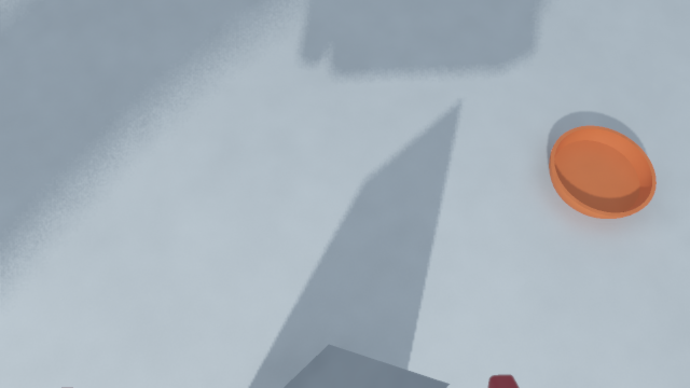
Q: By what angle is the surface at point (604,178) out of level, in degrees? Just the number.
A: 0
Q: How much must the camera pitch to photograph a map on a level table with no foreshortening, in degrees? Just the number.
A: 28
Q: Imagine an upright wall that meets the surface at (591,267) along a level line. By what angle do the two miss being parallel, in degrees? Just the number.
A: 90
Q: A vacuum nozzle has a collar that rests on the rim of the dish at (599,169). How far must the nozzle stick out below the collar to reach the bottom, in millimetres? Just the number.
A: 8
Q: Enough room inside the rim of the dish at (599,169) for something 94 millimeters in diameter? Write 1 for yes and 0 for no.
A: 0
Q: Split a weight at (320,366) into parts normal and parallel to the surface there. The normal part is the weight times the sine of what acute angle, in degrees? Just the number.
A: 23
